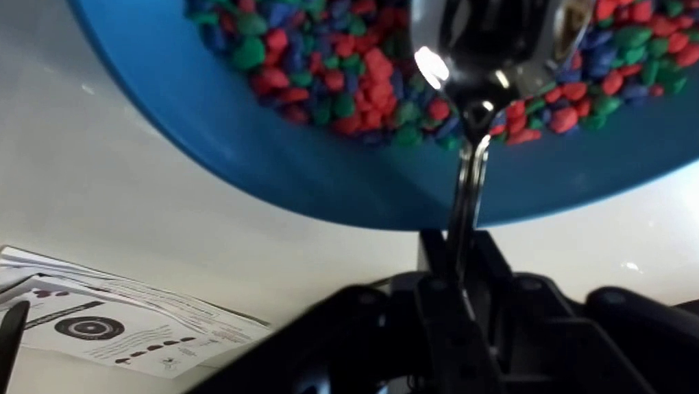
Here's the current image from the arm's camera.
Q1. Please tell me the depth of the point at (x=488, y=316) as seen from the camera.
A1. 13.9 centimetres

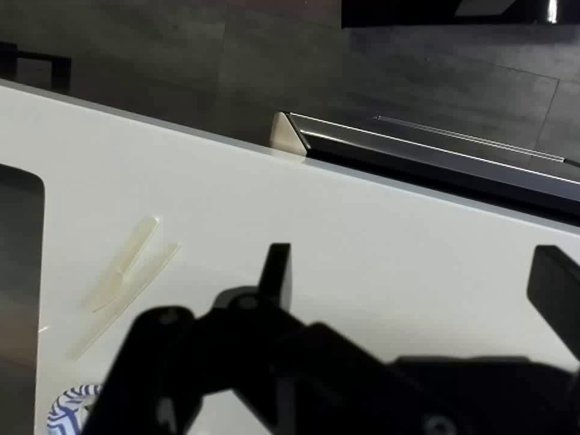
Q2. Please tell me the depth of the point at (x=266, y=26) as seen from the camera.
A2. 179.6 centimetres

